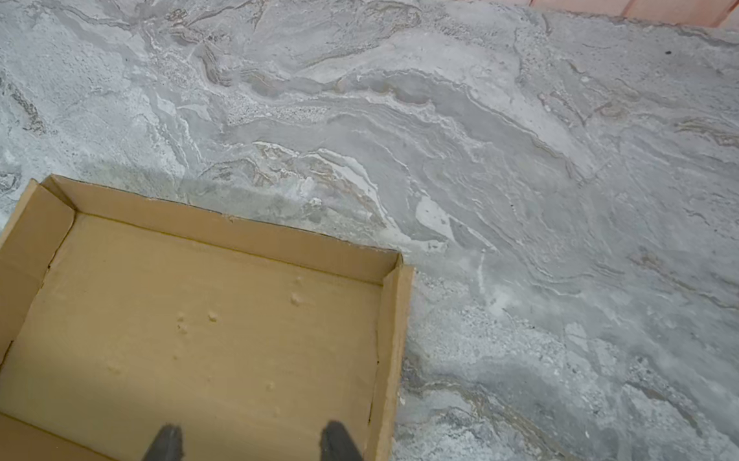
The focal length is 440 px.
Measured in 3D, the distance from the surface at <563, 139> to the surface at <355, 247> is 19.5 centimetres.
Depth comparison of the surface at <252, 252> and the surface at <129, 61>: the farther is the surface at <129, 61>.
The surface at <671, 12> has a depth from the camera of 43.4 centimetres.
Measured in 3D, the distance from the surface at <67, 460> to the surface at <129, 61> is 33.6 centimetres.
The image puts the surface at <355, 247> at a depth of 29.3 centimetres.
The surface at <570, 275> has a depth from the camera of 34.5 centimetres.
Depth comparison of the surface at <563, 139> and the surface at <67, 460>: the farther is the surface at <563, 139>.
